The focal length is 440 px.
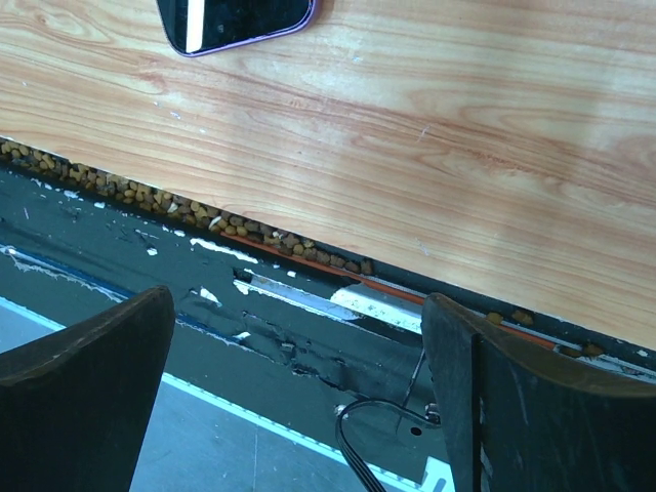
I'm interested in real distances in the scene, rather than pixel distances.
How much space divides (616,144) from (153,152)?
0.681 ft

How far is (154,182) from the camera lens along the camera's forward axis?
237mm

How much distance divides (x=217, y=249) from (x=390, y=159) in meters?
0.11

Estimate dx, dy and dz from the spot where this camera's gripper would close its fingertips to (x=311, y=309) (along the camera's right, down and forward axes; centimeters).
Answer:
(0.2, 1.7, 9.1)

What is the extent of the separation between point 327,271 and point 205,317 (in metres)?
0.09

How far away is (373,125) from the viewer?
0.18m

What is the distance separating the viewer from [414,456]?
0.838ft

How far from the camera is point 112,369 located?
0.10m

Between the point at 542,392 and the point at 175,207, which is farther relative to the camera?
the point at 175,207

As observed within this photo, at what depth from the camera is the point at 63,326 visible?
328mm

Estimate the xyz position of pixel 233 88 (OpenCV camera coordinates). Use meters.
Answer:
(-0.043, -0.071, 0.197)

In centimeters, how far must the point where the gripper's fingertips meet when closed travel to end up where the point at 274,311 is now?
10.3

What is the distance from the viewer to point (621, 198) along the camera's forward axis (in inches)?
6.42

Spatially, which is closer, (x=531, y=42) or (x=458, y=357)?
(x=458, y=357)

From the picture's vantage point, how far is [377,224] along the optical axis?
20.2cm

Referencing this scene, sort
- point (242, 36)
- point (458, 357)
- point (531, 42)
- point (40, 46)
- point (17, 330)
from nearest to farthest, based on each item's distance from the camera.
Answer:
point (458, 357) < point (531, 42) < point (242, 36) < point (40, 46) < point (17, 330)

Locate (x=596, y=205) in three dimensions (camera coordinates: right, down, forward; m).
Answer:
(0.100, -0.015, 0.167)

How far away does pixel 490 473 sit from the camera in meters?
0.09

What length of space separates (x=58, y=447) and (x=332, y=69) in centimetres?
15.6

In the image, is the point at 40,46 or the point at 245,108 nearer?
the point at 245,108

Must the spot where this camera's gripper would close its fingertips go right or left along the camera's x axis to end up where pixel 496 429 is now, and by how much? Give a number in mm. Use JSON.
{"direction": "right", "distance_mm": 44}

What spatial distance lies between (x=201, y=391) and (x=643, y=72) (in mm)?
293

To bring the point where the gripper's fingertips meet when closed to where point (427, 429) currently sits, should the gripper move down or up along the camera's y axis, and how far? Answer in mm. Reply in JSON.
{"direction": "down", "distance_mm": 83}

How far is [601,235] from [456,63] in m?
0.09

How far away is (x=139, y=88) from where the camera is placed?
21.4 cm

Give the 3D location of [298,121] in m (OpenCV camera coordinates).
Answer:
(-0.013, -0.055, 0.193)

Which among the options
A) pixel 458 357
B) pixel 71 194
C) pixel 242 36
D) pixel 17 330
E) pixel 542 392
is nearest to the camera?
pixel 542 392
